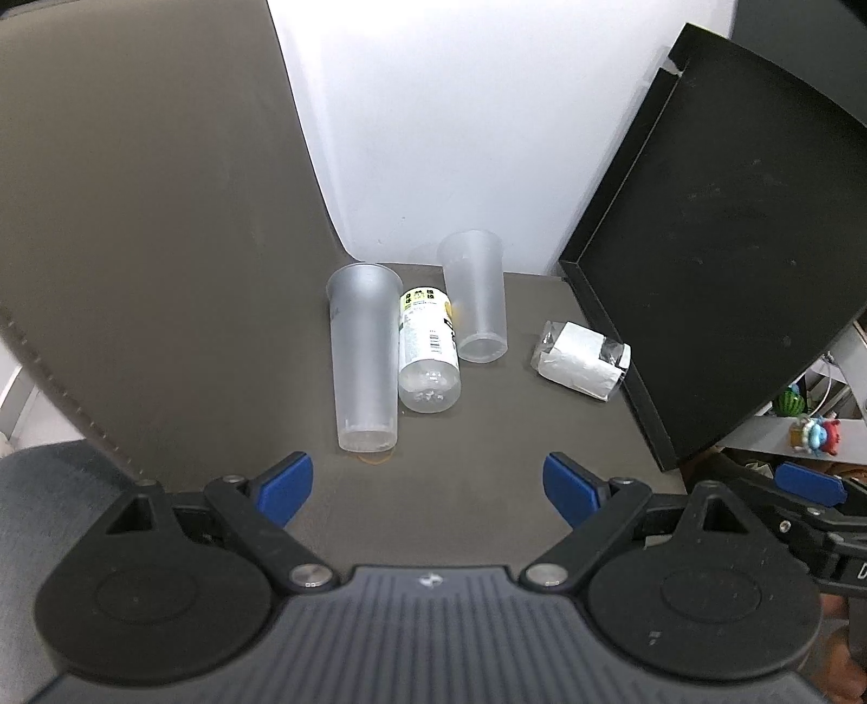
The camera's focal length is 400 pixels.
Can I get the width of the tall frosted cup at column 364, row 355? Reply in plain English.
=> I'd estimate 6.3 cm.
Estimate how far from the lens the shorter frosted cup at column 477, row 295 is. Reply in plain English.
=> Approximately 44.0 cm.
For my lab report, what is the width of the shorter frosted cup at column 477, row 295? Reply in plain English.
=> 6.4 cm or so.
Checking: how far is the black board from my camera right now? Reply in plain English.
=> Roughly 33.8 cm.
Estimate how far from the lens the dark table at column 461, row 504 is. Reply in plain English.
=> Somewhere near 34.6 cm.
